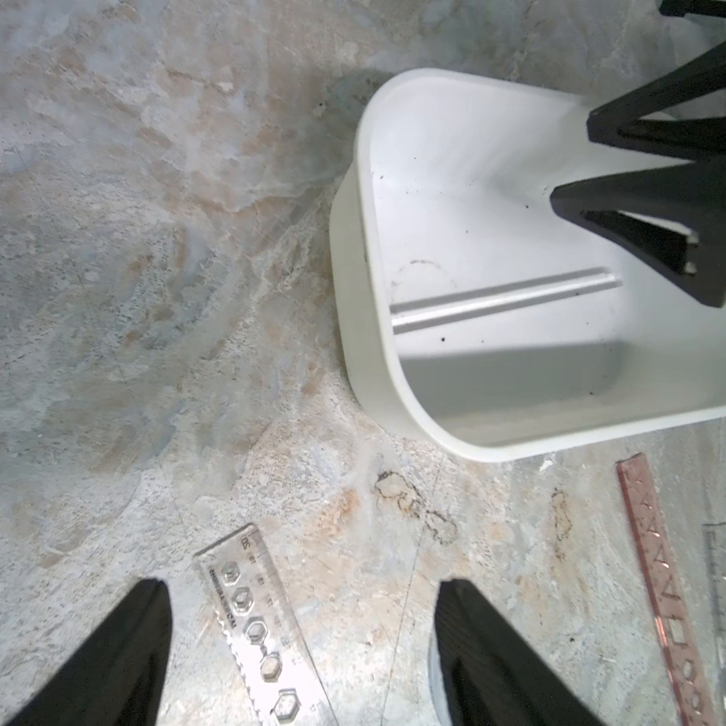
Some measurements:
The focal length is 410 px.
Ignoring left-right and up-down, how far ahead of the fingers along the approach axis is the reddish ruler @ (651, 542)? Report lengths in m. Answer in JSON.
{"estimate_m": 0.132}

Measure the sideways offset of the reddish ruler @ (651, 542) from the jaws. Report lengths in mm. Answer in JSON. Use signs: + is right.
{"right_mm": 235}

